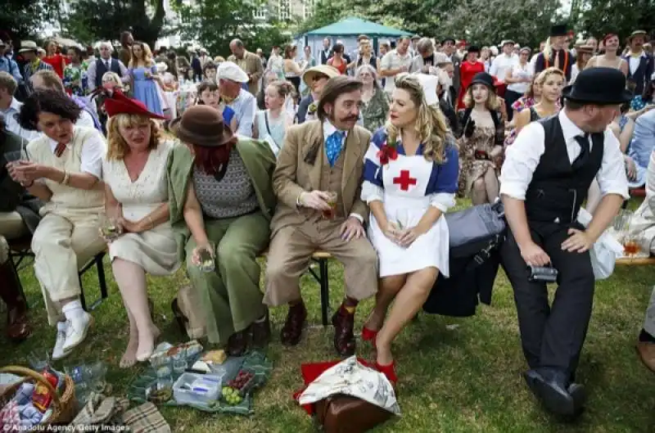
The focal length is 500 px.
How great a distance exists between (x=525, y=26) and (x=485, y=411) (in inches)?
808

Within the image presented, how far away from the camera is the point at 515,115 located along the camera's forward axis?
4.50 metres

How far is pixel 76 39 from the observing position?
70.6 ft

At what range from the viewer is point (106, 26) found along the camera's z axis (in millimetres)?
23578

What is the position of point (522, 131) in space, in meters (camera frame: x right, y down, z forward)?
(1.03, -0.45, 2.62)

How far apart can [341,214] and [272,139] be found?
2205mm

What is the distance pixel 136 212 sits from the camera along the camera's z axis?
3.14 metres

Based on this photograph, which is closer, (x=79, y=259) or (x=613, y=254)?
(x=613, y=254)

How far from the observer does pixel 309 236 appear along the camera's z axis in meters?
3.00

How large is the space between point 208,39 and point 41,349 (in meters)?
25.5

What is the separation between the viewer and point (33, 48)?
997 cm

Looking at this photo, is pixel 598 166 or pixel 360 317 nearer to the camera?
pixel 598 166

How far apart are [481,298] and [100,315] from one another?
2.61 meters

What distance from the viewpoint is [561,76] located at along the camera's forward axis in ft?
13.8

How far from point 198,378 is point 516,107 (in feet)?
13.4

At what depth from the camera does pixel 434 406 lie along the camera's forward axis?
8.41 ft

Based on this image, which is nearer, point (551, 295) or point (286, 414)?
point (286, 414)

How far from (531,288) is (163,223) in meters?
2.20

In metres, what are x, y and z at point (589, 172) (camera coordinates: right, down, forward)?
(1.36, -0.23, 2.59)

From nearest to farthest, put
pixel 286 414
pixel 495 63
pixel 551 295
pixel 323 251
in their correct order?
pixel 286 414
pixel 323 251
pixel 551 295
pixel 495 63

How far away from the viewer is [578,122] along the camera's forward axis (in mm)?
2521

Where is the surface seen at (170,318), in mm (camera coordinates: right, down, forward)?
(-1089, 711, 3463)

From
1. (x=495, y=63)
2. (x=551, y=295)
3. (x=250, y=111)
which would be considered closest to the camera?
(x=551, y=295)
